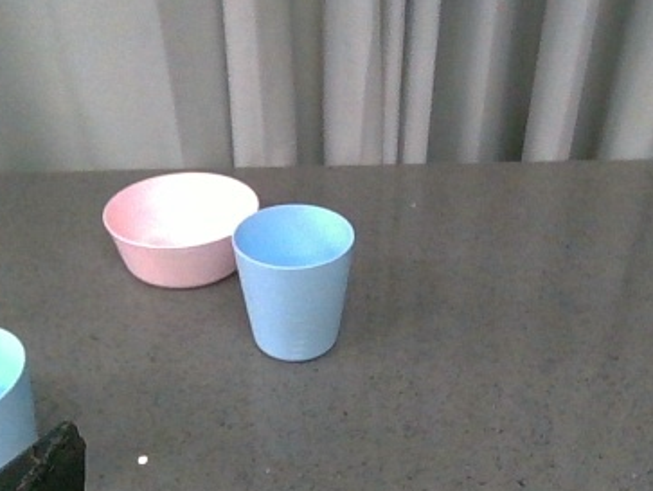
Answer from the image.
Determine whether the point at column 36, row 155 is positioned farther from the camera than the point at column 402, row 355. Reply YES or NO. YES
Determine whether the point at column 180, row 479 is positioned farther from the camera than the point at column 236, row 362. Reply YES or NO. NO
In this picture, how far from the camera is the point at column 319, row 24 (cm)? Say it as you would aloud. sixty-eight centimetres
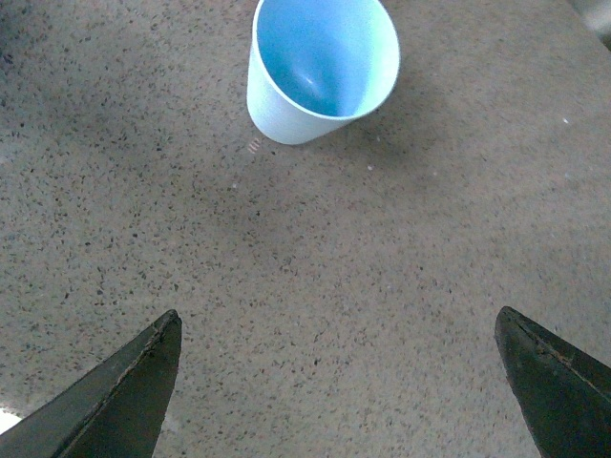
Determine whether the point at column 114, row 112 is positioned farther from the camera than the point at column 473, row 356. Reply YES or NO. NO
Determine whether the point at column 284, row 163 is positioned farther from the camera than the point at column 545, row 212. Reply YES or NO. NO
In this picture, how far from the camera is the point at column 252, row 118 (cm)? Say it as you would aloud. twenty-five centimetres
